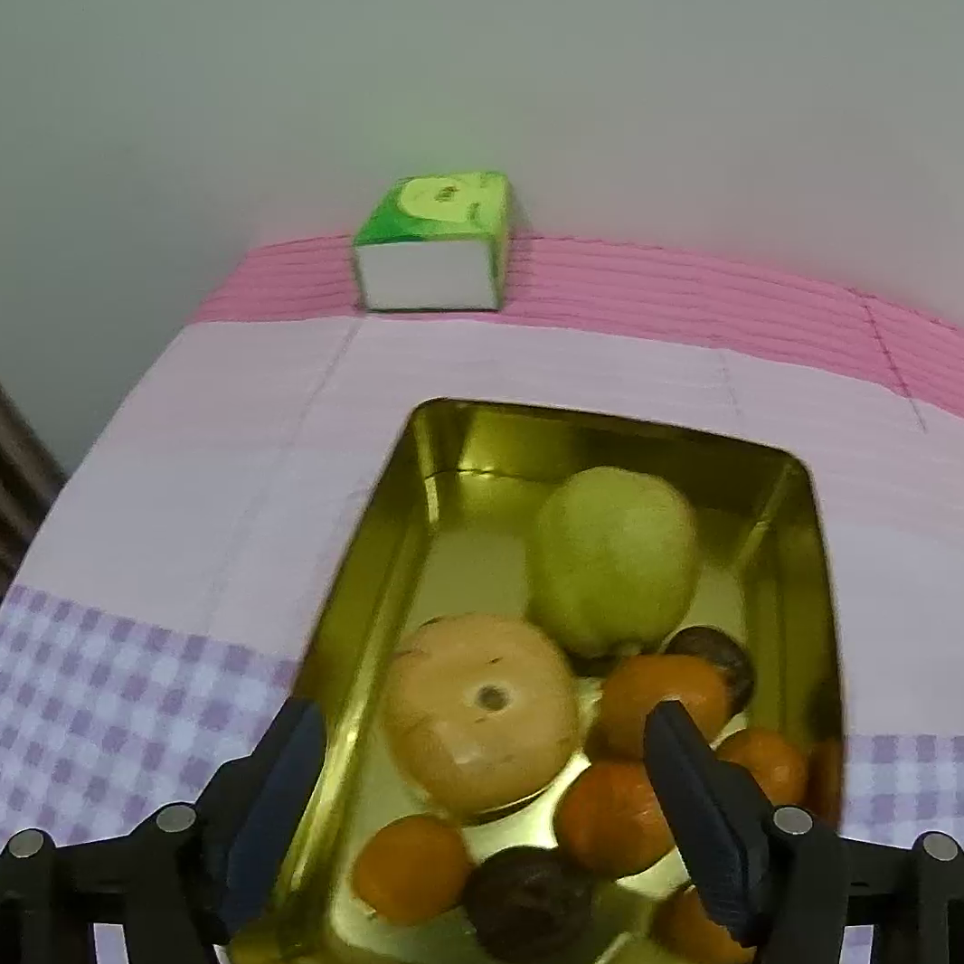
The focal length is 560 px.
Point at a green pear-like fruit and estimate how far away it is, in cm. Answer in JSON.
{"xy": [612, 557], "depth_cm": 17.7}
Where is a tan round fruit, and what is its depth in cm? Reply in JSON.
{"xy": [481, 713], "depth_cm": 16.3}
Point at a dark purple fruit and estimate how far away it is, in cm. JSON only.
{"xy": [526, 904], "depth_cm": 14.4}
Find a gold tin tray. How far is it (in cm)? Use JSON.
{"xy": [436, 545], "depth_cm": 24.9}
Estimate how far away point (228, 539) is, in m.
0.259
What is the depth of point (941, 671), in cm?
19.6
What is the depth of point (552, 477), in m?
0.260
